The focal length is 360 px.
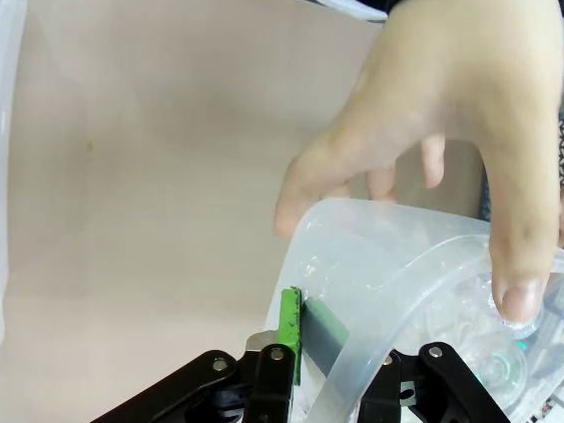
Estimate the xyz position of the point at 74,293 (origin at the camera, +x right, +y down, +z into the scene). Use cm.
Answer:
(-22.1, 8.5, 33.6)

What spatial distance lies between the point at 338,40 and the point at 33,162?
330 millimetres

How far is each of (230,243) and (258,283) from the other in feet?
0.208

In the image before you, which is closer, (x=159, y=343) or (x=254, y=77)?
(x=254, y=77)

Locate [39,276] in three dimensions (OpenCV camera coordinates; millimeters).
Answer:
(-253, 65, 315)

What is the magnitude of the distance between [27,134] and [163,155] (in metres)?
0.137

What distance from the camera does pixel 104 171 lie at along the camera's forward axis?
314 mm

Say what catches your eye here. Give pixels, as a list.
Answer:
- tub wall [386, 280]

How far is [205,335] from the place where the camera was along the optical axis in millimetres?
412

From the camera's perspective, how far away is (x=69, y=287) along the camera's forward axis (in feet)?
1.090

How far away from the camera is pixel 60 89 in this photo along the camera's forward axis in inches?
10.81

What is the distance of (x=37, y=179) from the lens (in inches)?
11.42

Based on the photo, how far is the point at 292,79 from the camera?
1.158ft

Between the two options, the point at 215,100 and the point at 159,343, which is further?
the point at 159,343

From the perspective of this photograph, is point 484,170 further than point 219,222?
Yes

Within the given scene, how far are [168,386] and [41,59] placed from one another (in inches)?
12.34

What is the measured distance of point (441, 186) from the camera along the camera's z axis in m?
0.473

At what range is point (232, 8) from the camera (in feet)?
1.012
